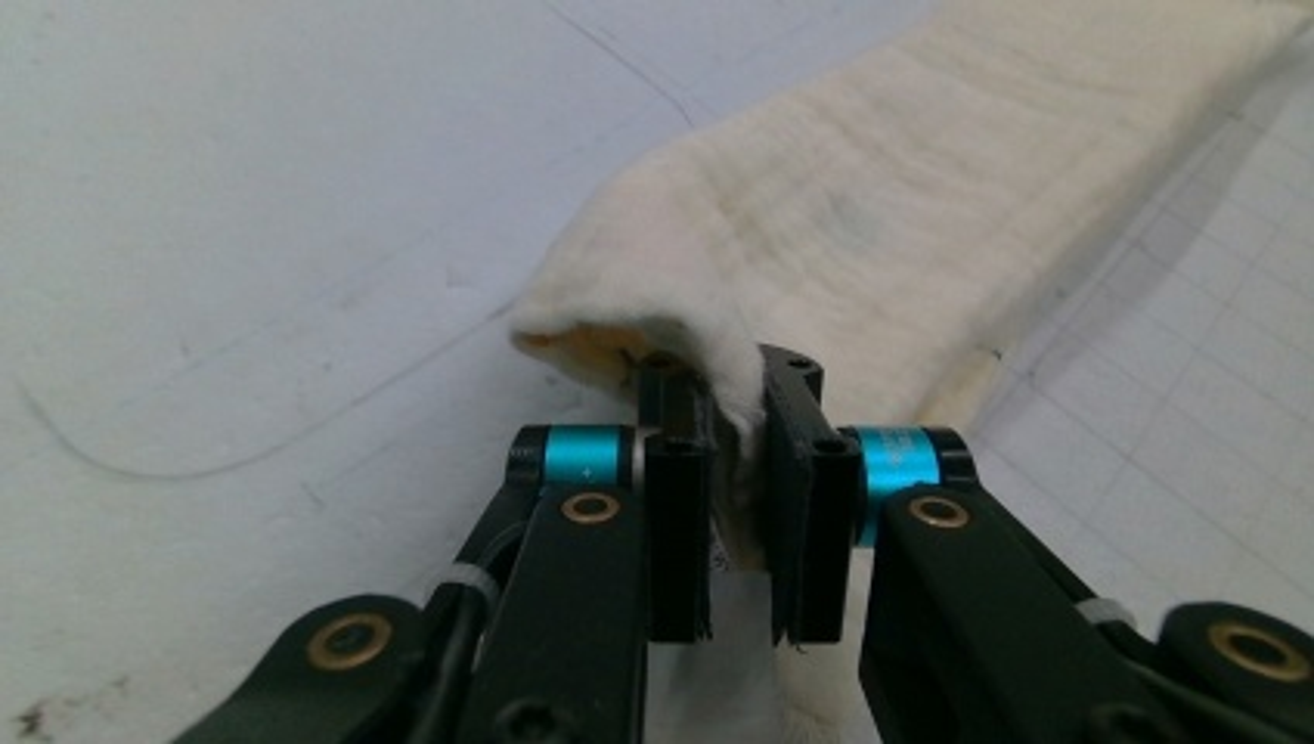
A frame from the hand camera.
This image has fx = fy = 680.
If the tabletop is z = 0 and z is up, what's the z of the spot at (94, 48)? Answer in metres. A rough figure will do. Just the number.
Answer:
0.00
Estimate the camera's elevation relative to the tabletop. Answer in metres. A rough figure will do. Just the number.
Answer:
0.11
